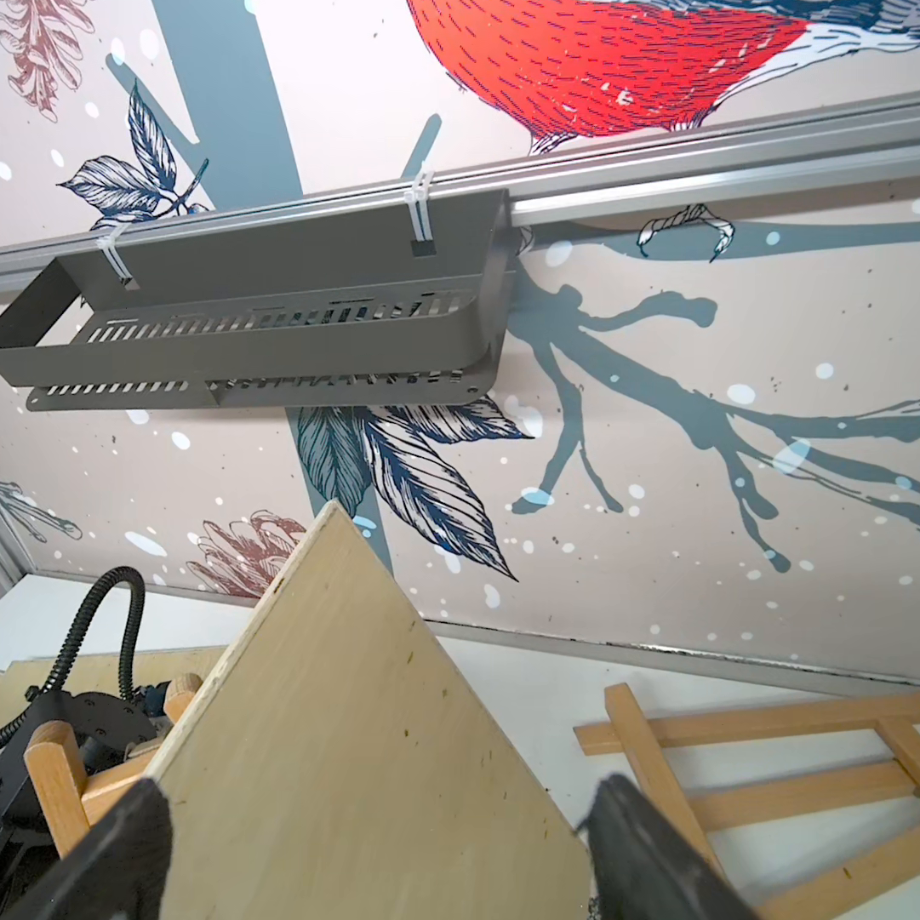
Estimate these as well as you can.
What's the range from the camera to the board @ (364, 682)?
26.9 cm.
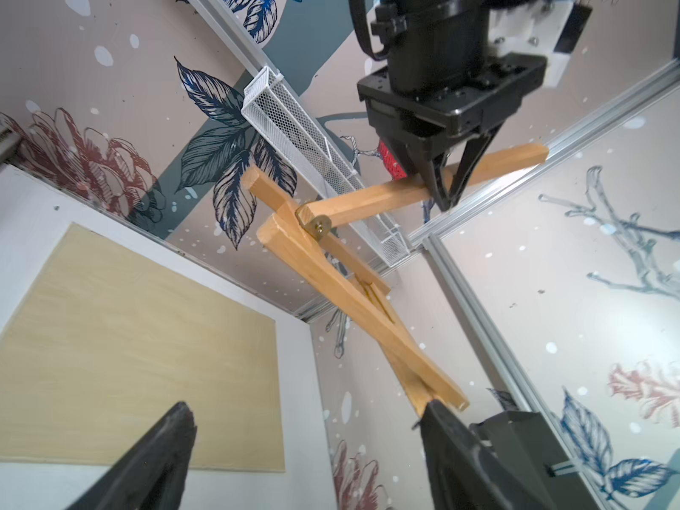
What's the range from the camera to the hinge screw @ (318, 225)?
20.2 cm.
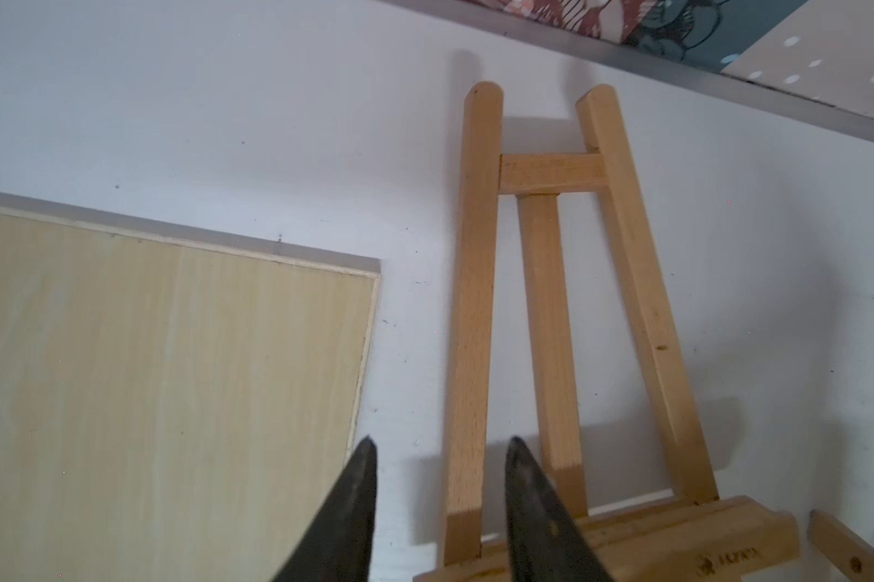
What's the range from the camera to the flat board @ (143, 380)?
17.8 cm.
